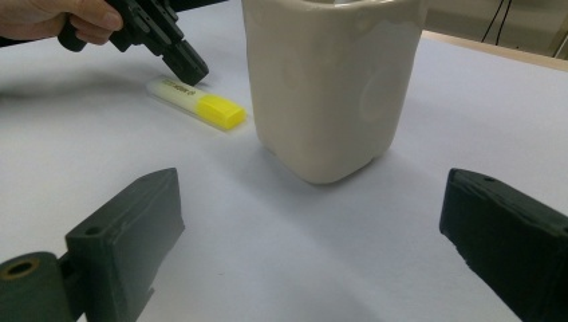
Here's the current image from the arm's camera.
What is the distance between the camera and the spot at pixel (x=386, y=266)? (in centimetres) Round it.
15cm
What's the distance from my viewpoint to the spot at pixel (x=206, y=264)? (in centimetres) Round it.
15cm
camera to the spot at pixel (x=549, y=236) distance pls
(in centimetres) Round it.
6cm
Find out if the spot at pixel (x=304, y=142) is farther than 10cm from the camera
yes
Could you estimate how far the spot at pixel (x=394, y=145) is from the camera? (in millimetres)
220mm
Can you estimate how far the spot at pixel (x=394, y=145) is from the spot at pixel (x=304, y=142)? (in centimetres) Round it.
9cm
